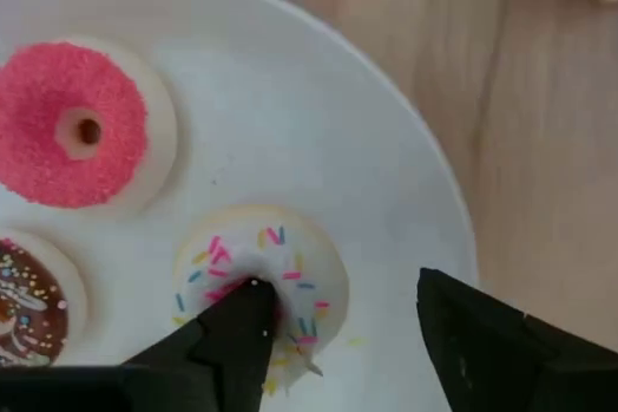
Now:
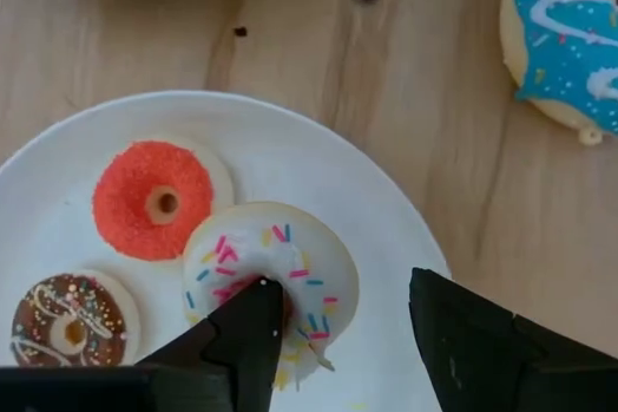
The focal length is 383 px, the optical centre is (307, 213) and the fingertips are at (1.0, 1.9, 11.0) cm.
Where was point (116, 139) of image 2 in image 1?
out of view
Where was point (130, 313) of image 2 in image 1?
[66, 276]
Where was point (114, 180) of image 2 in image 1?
[3, 103]
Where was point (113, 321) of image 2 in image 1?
[45, 289]
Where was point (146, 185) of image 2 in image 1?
[51, 109]
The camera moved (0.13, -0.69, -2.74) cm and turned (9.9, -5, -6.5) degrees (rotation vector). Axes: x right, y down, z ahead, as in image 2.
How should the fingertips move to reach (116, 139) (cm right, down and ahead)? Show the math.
Same point in image 1: out of view, so can't triangulate
Estimated depth ≈ 14.5 cm
Right of the camera = (x − centre x) × depth / focal length = (116 − 307) × 14.5 / 383 = -7.2 cm
Down from the camera = (y − centre y) × depth / focal length = (139 − 213) × 14.5 / 383 = -2.8 cm
From the fingertips = (right, down, depth) − fingertips = (-7.2, -2.8, 14.5) − (1.0, 1.9, 11.0) = (-8.2, -4.7, 3.5) cm
Between the fingers? no
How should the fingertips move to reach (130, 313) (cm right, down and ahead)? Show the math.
Same point in image 1: (66, 276)
Lens distortion: small
Without the rotation = (66, 276) rotated by (-9.9, 5, 6.5) degrees = (93, 315)
Disparity in x = 93 − 130 = -37 px
Pixels from centre = 93 − 307 = -214 px
Depth = (focal length × move right − pixels from centre × move ahead) / disparity = (383 × 0.13 − (-214) × (-2.74)) / (-37) = (49.79 − 586.36) / (-37) = -536.57 / (-37) = 14.5 cm
Right of the camera = (x − centre x) × depth / focal length = (130 − 307) × 14.5 / 383 = -6.7 cm
Down from the camera = (y − centre y) × depth / focal length = (313 − 213) × 14.5 / 383 = 3.8 cm
From the fingertips = (right, down, depth) − fingertips = (-6.7, 3.8, 14.5) − (1.0, 1.9, 11.0) = (-7.7, 1.9, 3.5) cm
Between the fingers? no
